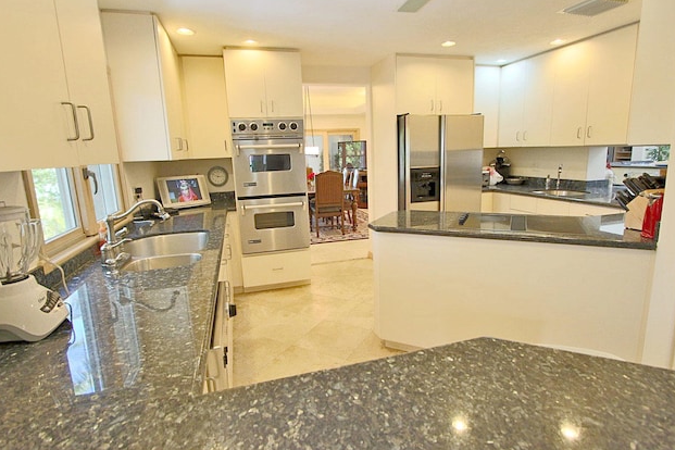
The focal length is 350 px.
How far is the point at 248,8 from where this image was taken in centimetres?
231

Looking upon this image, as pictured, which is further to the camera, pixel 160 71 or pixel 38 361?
pixel 160 71

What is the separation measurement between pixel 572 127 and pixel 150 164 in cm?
410

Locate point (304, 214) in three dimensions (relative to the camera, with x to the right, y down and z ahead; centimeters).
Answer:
(-33, -10, 348)

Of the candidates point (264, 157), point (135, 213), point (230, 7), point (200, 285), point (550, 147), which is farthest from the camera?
point (550, 147)

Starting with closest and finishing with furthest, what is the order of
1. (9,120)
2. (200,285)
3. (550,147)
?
1. (9,120)
2. (200,285)
3. (550,147)

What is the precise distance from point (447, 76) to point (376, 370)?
3711 millimetres

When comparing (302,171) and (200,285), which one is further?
(302,171)

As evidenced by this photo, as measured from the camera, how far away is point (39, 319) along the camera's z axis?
0.98 metres

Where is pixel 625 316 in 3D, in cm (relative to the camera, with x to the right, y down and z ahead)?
(137, 44, 165)

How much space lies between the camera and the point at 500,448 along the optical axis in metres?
0.50

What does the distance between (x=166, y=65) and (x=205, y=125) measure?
2.60 ft

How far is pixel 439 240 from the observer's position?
6.67 ft

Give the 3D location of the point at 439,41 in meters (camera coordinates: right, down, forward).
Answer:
(0.95, -1.71, 3.21)

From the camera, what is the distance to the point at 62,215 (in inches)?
72.5

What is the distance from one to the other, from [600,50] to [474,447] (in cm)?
390

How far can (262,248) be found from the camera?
3.41 meters

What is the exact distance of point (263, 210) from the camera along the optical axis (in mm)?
3346

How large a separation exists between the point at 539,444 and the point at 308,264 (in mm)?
3124

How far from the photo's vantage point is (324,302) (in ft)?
10.6

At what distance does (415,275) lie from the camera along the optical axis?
2152mm

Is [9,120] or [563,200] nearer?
[9,120]

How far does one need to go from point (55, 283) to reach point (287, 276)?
7.37ft
